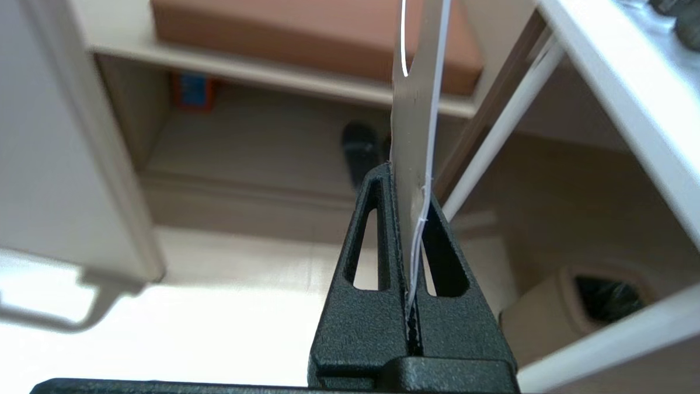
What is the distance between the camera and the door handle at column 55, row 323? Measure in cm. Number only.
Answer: 83.1
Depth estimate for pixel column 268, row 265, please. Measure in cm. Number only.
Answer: 100.4
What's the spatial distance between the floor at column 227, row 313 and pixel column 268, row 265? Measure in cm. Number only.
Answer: 15.5
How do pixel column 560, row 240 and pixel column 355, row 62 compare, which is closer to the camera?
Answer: pixel column 355, row 62
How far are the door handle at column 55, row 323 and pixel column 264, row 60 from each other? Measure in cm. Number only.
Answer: 73.1
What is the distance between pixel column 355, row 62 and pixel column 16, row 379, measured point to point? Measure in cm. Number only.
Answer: 94.6
